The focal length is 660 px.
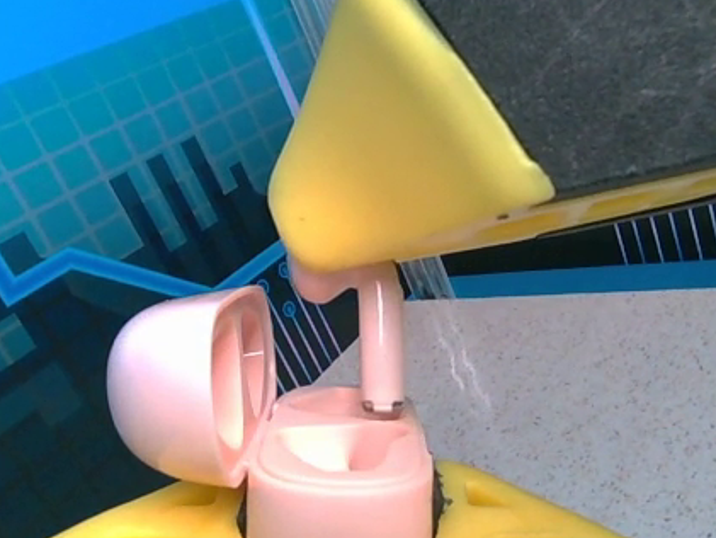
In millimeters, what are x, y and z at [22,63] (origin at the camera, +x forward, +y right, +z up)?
(533, -278, 170)

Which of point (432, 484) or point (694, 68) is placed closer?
point (694, 68)

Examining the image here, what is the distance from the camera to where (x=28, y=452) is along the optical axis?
0.51m

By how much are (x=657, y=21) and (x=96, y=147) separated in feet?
1.93

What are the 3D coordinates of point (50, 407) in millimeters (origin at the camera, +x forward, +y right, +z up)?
(530, -251, -113)

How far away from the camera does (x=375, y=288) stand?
0.09 m

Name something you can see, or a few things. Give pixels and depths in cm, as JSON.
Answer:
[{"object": "pink charging case", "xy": [334, 521], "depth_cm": 6.7}, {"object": "pale pink earbud", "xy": [378, 339], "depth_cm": 8.4}]

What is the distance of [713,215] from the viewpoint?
2.086 feet

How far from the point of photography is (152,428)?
6.7 cm

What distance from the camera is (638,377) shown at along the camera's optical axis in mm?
530

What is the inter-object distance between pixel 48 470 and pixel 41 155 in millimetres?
258

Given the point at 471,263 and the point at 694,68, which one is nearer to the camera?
the point at 694,68

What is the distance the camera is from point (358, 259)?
80 mm

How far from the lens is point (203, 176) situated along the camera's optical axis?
65.4 centimetres

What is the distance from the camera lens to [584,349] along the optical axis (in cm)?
59.2

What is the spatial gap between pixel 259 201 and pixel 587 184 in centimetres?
66.1

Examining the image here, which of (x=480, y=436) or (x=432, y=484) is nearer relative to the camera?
(x=432, y=484)

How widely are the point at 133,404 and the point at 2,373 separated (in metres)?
0.51
